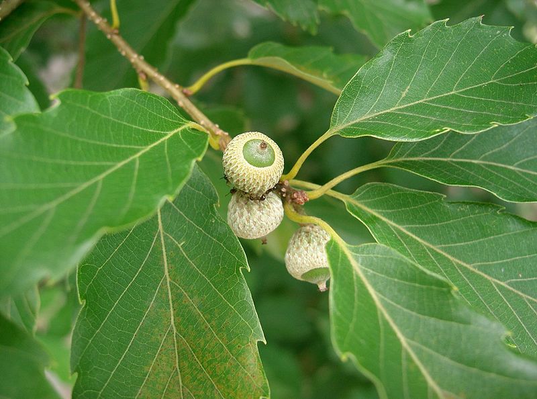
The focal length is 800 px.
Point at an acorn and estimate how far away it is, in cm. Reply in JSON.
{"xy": [309, 255], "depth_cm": 18.3}
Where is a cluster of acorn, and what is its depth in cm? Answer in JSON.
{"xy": [268, 205], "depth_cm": 18.3}
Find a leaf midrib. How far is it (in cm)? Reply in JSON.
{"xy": [391, 320], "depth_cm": 16.3}
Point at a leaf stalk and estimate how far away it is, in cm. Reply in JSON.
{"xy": [215, 72], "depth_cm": 22.6}
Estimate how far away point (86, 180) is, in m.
0.152
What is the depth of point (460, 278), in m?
0.183
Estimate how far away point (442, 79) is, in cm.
18.3
